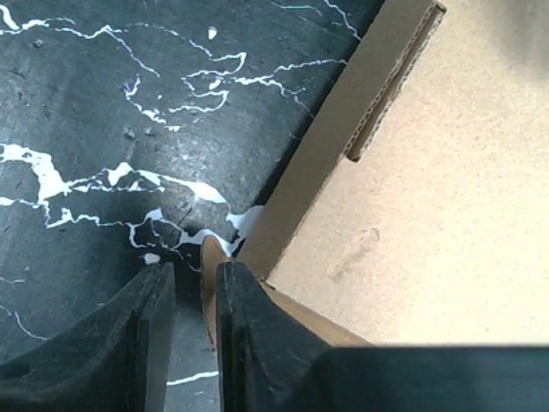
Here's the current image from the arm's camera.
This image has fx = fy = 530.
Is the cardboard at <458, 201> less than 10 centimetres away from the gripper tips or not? yes
